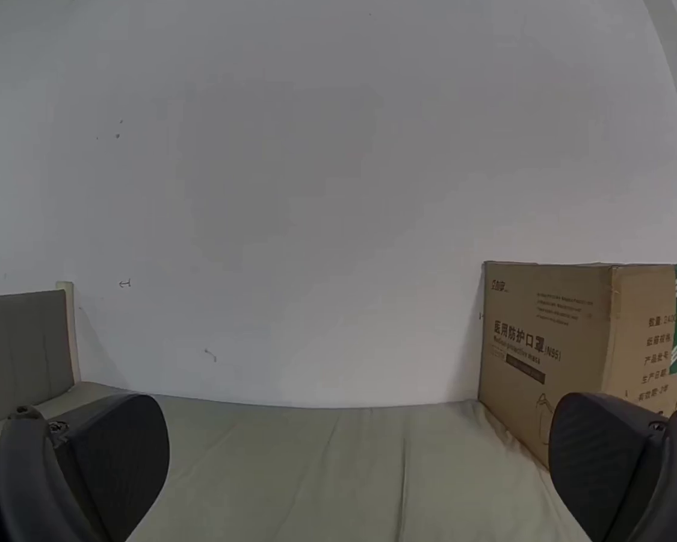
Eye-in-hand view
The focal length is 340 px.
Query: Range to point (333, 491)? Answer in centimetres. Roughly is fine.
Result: It's 64cm away.
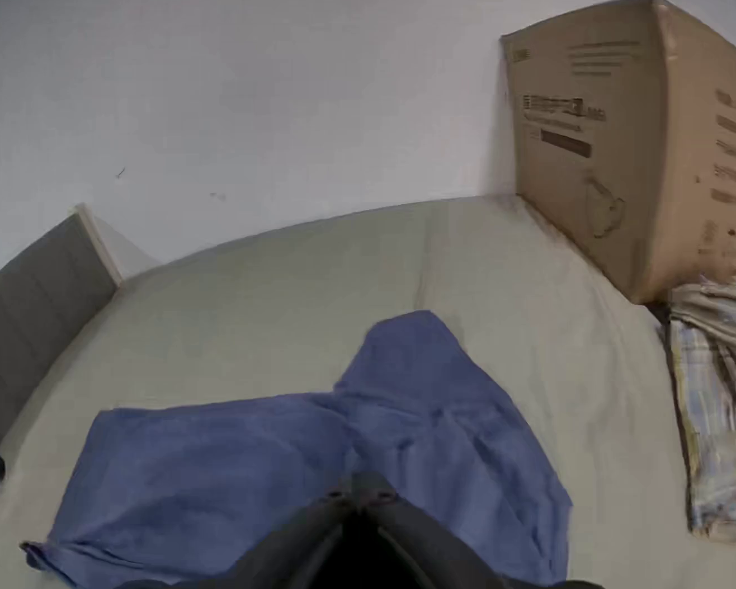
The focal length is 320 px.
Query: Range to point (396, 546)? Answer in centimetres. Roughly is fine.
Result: It's 6cm away.
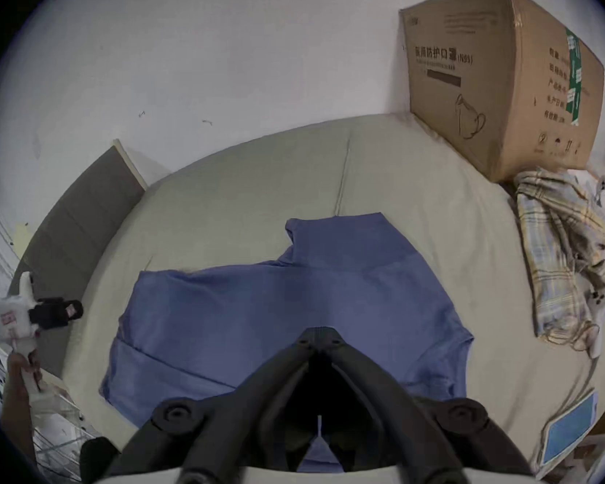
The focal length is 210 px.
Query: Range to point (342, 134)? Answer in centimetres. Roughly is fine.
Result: It's 66cm away.
